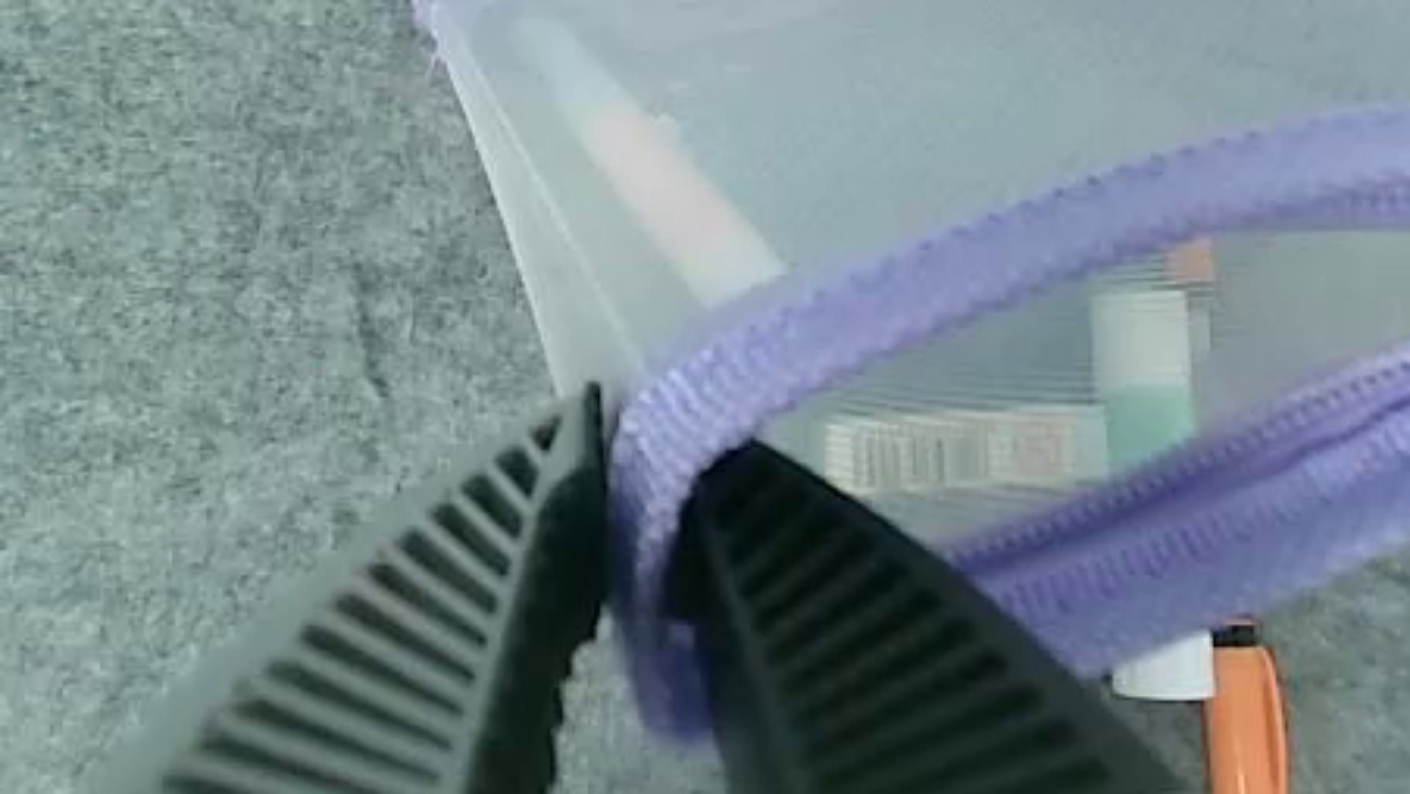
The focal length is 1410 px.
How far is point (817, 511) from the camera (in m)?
0.112
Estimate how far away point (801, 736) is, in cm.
8.8
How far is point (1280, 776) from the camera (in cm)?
28.4
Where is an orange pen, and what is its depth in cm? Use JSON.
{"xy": [1242, 717], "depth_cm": 28.4}
